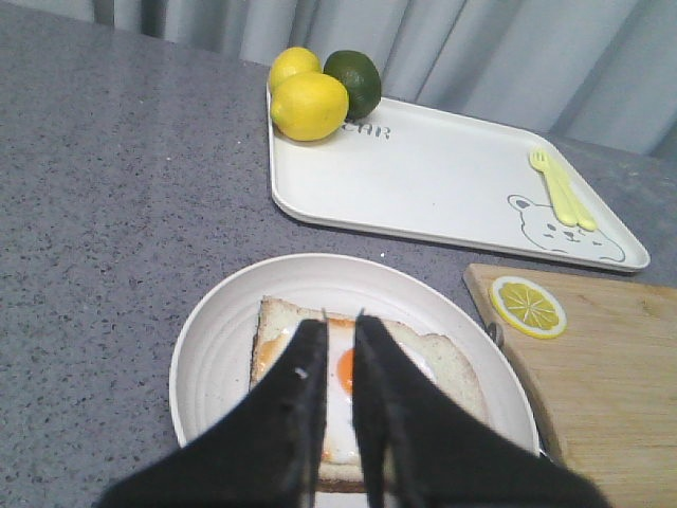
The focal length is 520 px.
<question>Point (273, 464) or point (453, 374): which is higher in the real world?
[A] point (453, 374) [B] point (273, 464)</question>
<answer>B</answer>
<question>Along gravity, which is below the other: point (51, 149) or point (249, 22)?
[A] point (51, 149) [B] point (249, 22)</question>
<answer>A</answer>
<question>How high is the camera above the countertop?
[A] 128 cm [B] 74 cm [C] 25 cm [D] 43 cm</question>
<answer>C</answer>
